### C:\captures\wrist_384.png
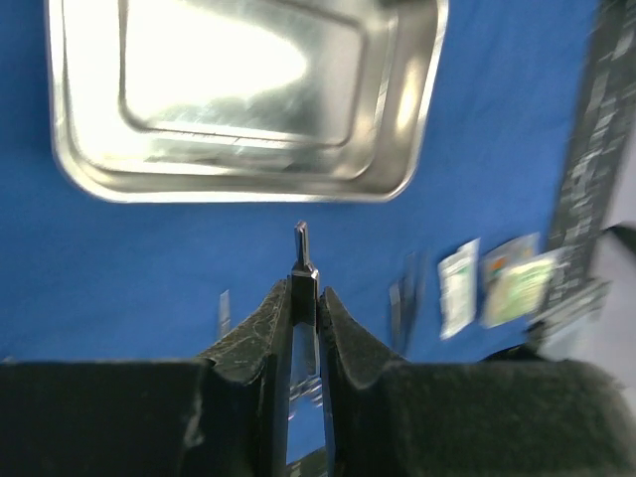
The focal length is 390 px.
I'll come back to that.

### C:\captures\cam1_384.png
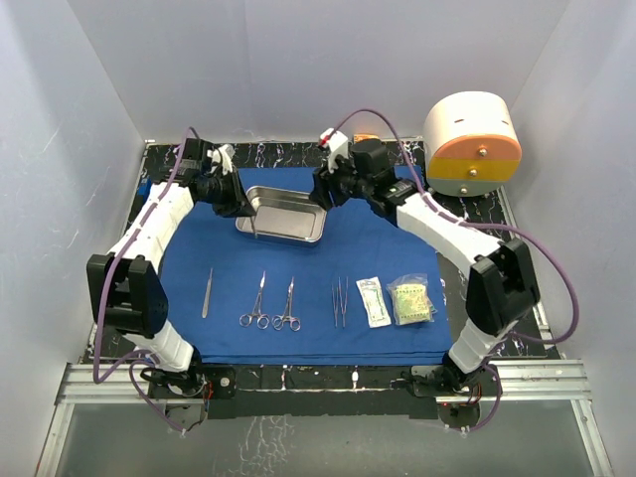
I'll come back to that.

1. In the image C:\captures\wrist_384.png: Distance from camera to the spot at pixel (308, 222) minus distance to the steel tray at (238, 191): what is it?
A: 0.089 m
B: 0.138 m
A
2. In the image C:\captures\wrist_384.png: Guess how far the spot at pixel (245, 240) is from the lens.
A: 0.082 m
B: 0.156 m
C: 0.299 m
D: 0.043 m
C
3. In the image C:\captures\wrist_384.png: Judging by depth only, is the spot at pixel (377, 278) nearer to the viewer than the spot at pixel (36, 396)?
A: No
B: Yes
A
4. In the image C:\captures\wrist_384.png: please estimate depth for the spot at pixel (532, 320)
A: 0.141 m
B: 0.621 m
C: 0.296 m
B
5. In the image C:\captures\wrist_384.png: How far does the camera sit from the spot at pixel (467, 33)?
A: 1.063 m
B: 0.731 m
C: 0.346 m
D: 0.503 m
C
